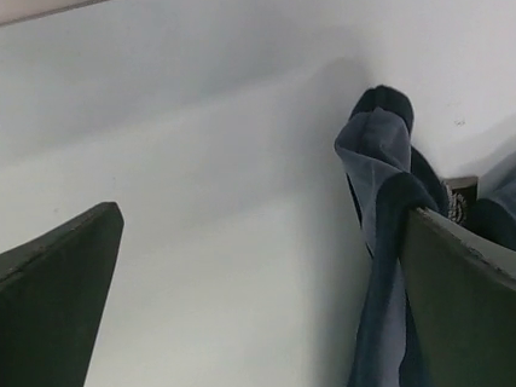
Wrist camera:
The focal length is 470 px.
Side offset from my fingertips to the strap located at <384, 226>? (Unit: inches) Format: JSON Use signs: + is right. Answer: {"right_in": 1.6}
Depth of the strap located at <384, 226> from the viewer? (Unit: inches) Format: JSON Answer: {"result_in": 6.0}
